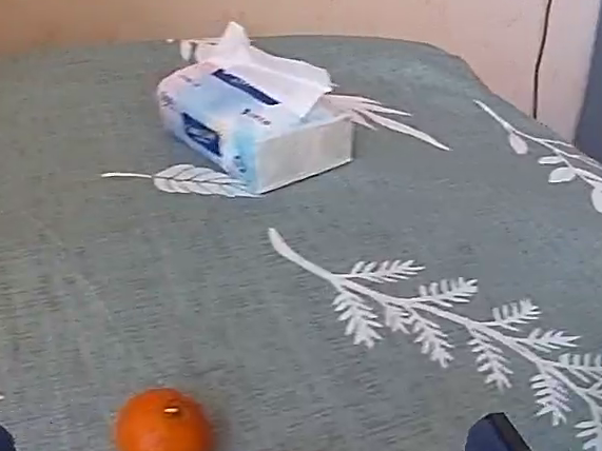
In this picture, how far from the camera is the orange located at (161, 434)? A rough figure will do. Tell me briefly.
10in or so.

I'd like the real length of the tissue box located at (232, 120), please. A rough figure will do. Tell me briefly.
6in end to end.

